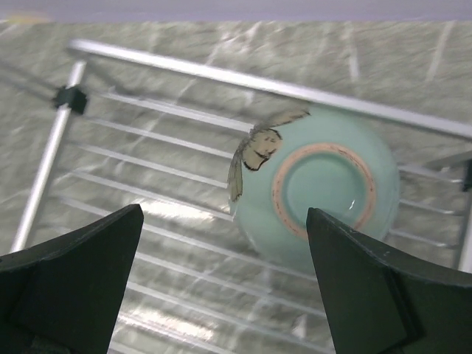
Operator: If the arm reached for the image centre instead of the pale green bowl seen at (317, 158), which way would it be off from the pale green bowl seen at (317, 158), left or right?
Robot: Left.
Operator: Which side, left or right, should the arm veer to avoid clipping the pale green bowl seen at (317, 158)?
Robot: Left.
